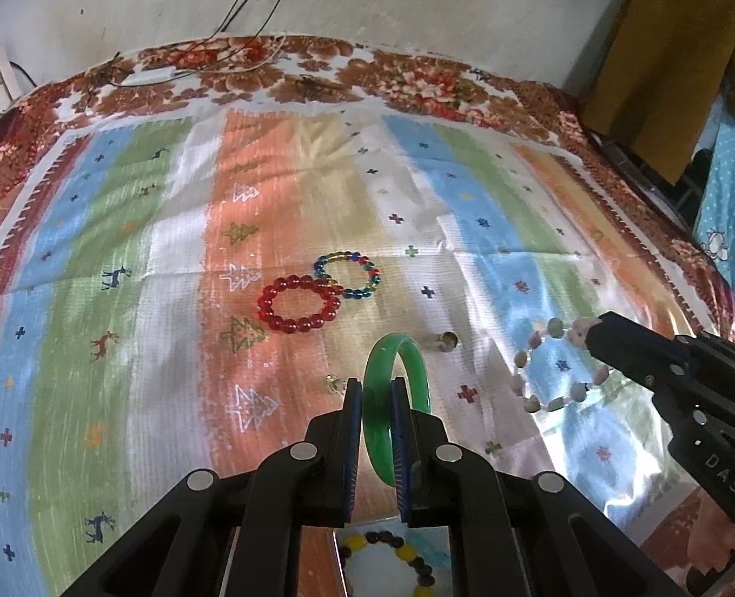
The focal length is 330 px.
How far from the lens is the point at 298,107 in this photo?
22.91 inches

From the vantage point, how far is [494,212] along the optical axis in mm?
489

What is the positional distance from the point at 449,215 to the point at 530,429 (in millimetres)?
300

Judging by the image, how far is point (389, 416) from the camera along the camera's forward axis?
0.378 ft

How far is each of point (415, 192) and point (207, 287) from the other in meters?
0.312

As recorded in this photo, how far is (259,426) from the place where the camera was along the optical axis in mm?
237

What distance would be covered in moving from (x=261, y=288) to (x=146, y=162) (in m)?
0.323

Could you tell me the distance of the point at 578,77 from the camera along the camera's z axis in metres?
0.948

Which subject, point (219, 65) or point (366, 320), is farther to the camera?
point (219, 65)

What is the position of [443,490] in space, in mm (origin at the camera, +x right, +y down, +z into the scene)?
(18, 45, 68)

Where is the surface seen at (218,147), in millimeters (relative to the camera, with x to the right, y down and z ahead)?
(-234, -239, 448)

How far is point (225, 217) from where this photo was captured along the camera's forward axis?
36.5 centimetres

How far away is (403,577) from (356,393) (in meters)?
0.186

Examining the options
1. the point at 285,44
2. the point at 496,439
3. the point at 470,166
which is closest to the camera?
the point at 496,439

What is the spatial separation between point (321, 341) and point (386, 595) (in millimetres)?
224

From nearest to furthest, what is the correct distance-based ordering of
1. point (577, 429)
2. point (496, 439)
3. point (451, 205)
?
point (496, 439) < point (577, 429) < point (451, 205)

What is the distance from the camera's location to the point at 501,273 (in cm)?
40.4

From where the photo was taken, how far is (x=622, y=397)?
322 millimetres

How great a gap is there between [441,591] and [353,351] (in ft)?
0.735

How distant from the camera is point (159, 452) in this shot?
7.79 inches

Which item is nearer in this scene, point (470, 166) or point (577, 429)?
point (577, 429)

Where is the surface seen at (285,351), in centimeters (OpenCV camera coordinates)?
(-7.2, 4.6, 28.4)
